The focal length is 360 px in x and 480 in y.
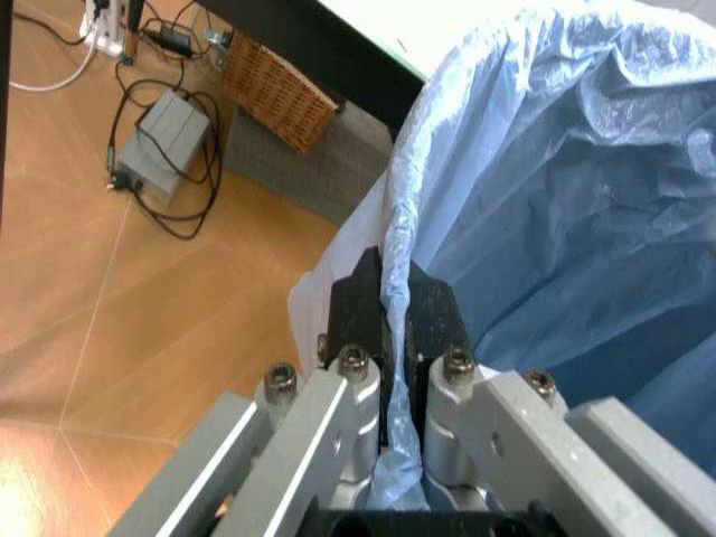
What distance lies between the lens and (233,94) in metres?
1.006

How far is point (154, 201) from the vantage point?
0.921m

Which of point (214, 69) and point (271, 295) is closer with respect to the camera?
point (271, 295)

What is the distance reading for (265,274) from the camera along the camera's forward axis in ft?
3.343

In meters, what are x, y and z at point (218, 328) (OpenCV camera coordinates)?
(-0.335, 0.103, 0.889)

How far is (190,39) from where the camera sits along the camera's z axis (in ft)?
3.875

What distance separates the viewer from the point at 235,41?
91.5 centimetres

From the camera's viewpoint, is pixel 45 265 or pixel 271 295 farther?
pixel 271 295

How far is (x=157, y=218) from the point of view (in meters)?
0.908

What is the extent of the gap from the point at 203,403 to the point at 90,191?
1.517 feet

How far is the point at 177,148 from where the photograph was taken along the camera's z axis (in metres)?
0.967

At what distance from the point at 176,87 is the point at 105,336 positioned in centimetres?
62.6

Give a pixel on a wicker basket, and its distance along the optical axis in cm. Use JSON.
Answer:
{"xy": [281, 102], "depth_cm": 101.6}

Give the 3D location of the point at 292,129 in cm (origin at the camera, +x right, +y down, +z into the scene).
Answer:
(-18.5, -31.6, 107.2)

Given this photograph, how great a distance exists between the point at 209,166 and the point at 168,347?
16.99 inches

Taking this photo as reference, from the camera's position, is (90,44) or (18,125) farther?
(90,44)

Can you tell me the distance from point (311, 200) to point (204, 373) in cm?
53.0

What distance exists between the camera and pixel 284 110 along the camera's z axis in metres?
1.033
